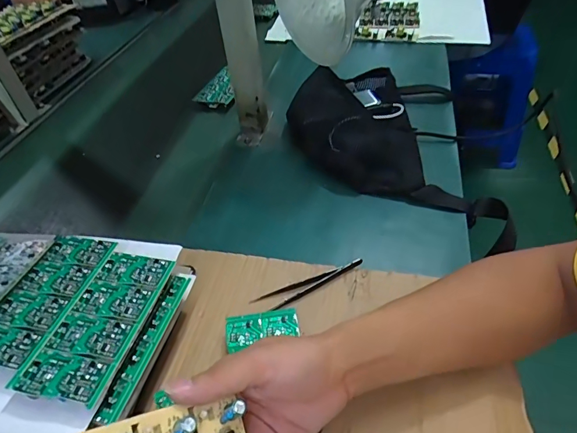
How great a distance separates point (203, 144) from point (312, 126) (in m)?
0.249

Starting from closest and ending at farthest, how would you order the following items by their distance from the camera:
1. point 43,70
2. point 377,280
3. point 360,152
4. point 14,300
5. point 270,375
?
point 270,375, point 14,300, point 377,280, point 360,152, point 43,70

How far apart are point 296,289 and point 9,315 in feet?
0.850

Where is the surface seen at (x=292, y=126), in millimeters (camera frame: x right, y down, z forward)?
(6, -133, 599)

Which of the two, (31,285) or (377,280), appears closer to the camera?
(31,285)

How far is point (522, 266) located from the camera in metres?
0.372

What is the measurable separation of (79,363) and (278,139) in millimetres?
415

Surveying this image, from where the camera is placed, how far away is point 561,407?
2.929 feet

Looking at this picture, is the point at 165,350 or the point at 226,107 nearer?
the point at 165,350

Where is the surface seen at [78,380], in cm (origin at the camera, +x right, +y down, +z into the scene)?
(-15.4, 12.0, 29.6)

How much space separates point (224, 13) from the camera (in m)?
0.516

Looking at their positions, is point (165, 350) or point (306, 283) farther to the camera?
point (306, 283)

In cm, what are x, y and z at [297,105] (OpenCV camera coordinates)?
(1.3, -16.2, 58.8)

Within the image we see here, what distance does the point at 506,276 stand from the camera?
0.368 m

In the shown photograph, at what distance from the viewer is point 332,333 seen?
306 mm

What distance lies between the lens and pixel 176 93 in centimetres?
71.5

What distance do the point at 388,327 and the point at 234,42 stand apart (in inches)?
16.53

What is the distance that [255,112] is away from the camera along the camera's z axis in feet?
2.011

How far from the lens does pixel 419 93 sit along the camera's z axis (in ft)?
2.145

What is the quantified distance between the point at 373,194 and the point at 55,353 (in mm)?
383

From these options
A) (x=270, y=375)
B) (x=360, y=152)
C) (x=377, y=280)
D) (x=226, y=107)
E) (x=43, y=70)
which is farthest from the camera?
(x=43, y=70)

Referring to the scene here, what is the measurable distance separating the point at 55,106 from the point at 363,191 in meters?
0.635

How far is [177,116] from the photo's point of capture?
741mm
